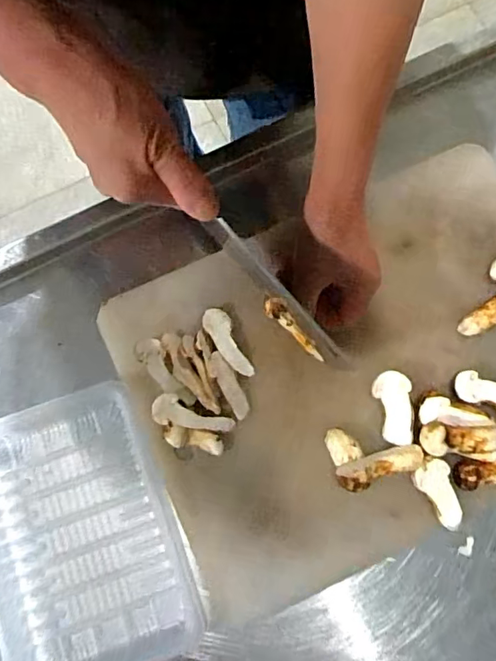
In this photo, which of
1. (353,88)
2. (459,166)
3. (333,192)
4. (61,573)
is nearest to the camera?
(353,88)

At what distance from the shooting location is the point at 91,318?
1.500ft

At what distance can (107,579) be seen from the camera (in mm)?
409

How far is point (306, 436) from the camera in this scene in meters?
0.428

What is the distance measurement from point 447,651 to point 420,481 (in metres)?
0.140

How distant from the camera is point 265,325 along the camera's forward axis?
44.2 cm

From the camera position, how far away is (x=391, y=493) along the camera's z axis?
0.413 metres

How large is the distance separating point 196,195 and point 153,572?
293mm

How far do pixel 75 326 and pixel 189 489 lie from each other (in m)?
0.173

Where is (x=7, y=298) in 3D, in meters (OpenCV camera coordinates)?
(-0.214, -0.028, 0.455)

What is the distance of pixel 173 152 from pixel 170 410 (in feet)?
0.657

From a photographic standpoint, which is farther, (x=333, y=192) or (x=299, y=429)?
(x=299, y=429)

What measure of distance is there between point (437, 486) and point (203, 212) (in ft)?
0.892

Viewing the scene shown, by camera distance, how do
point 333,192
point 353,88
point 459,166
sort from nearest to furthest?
point 353,88, point 333,192, point 459,166

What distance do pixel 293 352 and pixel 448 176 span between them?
213mm

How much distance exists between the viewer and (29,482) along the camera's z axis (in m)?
0.423

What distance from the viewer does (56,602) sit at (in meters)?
0.403

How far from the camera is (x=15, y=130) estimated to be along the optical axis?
1.020 m

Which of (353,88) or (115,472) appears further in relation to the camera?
(115,472)

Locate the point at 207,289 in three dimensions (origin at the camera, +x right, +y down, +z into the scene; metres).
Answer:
(-0.036, -0.036, 0.447)

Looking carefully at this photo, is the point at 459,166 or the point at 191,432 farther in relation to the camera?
the point at 459,166

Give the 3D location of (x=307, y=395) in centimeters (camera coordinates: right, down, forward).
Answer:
(5.0, 5.6, 43.7)

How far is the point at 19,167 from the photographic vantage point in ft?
3.293
